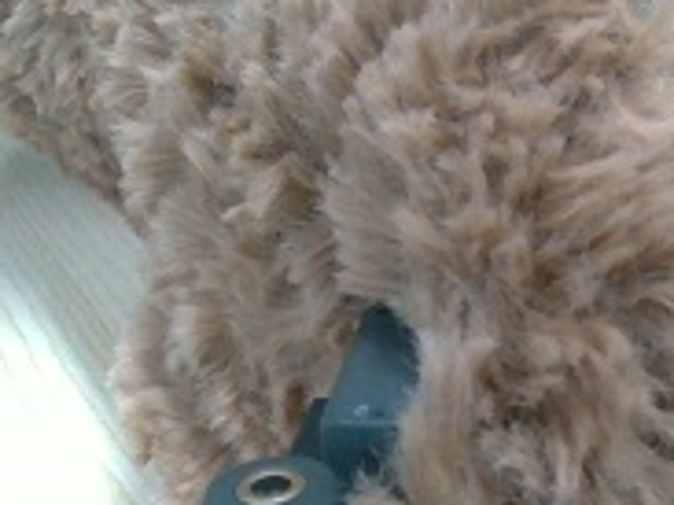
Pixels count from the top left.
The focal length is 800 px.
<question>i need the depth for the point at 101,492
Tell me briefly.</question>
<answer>About 17.1 cm.</answer>
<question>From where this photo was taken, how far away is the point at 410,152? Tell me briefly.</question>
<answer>Approximately 7.8 cm.</answer>
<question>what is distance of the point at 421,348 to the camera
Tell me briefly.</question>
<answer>7.5 cm or so.</answer>
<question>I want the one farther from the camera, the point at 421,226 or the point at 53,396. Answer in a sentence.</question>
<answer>The point at 53,396 is the farther one.</answer>
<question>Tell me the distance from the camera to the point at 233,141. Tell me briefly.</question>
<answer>About 10.0 cm from the camera.</answer>
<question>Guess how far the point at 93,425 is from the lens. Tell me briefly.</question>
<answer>Close to 18.6 cm.</answer>
